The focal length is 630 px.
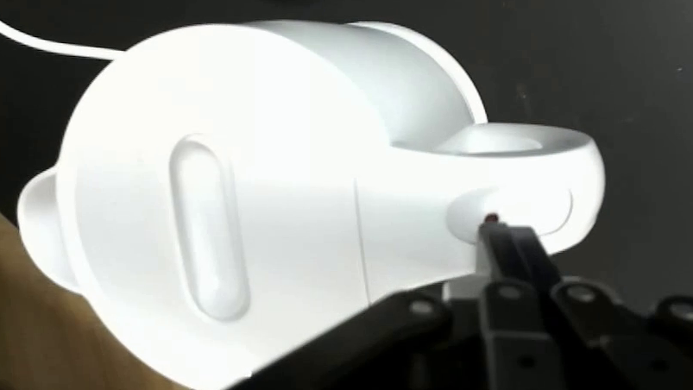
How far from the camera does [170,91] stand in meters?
0.196

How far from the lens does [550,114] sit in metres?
0.331

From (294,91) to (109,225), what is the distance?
3.15 inches

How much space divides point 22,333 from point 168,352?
1.487 m

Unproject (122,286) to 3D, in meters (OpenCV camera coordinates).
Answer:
(-0.074, 0.031, 0.218)

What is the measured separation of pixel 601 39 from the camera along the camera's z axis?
31.4cm

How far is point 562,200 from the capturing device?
18.3cm

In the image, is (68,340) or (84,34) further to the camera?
(68,340)

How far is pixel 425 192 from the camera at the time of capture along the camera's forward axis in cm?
17.7

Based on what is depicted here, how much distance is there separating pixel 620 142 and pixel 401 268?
0.196 m

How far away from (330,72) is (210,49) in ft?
0.119

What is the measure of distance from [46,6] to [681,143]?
1.253 feet

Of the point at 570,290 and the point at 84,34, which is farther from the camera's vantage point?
the point at 84,34

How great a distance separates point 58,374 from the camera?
1.509m

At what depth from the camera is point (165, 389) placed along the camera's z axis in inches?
56.14

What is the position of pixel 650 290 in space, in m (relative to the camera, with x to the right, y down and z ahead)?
(0.167, 0.053, 0.336)

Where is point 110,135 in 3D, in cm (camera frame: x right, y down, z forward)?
(-7.4, -1.9, 20.7)

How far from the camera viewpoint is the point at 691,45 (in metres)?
0.301

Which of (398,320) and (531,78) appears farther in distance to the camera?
(531,78)

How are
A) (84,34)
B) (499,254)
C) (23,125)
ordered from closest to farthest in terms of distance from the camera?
1. (499,254)
2. (84,34)
3. (23,125)

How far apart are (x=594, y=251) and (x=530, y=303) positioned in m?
0.242

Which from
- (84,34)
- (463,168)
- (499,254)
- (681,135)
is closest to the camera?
(499,254)

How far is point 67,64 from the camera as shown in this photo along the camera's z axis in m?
0.416
